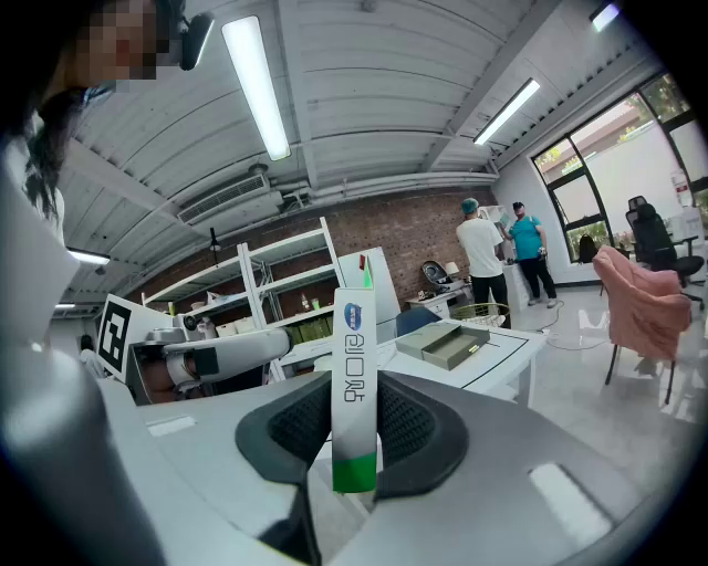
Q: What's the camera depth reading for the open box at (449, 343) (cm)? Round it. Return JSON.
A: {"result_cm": 62}
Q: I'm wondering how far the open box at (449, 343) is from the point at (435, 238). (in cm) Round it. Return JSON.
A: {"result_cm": 263}
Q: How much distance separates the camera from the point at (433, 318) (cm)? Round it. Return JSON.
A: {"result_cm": 134}
